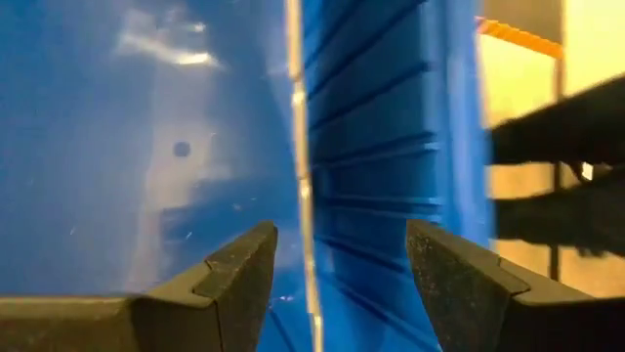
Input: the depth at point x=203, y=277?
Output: That's 2.6 inches.
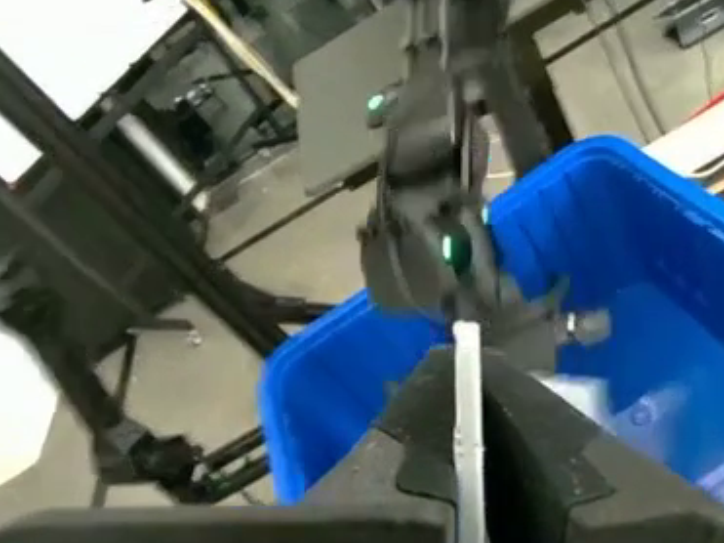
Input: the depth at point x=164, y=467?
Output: That's 31.9 inches.
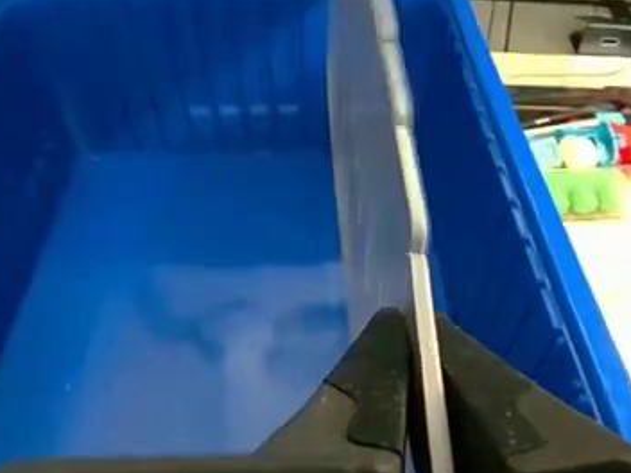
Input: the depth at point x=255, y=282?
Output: That's 21.3 inches.
